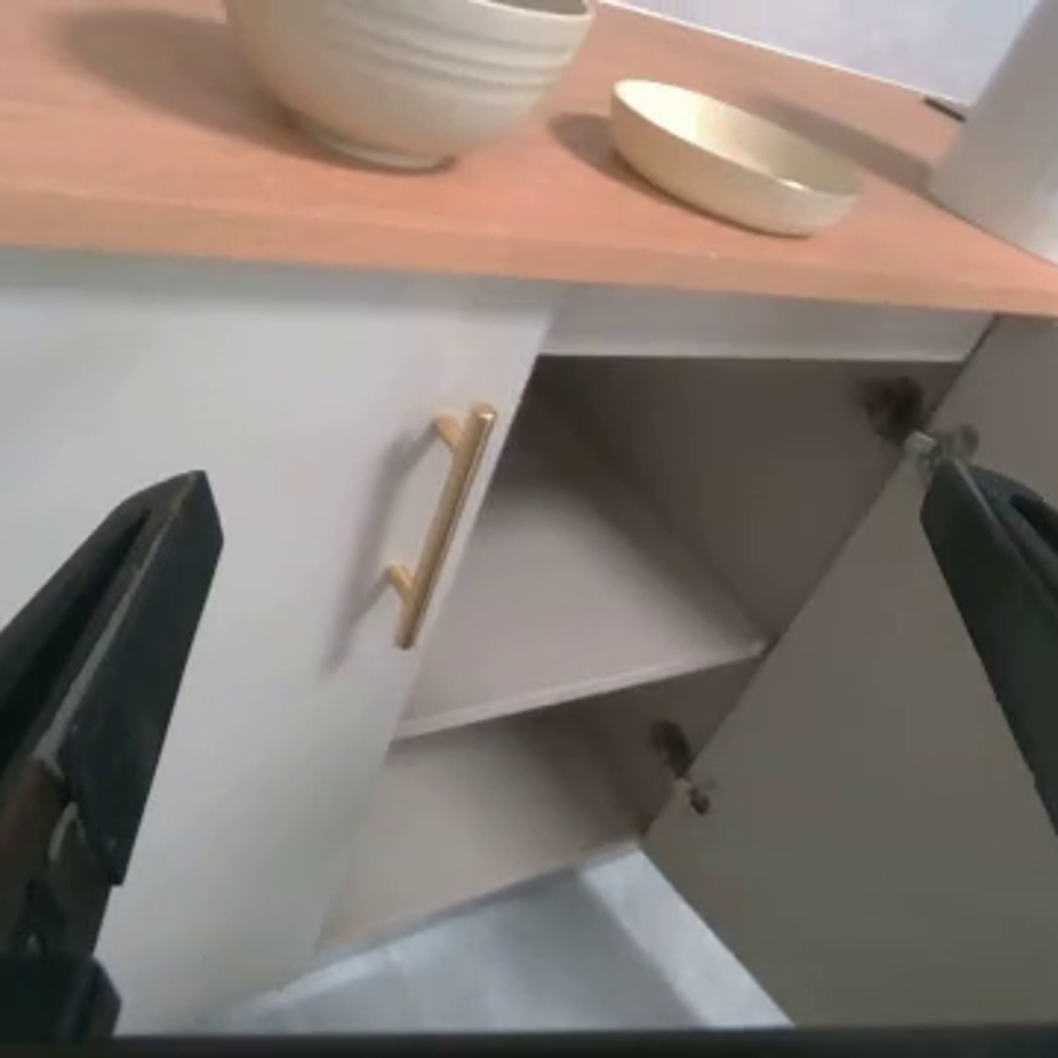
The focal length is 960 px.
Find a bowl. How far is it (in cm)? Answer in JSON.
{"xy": [759, 177], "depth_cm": 42.6}
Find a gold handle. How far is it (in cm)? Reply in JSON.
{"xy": [465, 430], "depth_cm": 40.9}
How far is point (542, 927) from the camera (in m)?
1.035
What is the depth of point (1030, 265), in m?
0.581
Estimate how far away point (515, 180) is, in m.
0.394
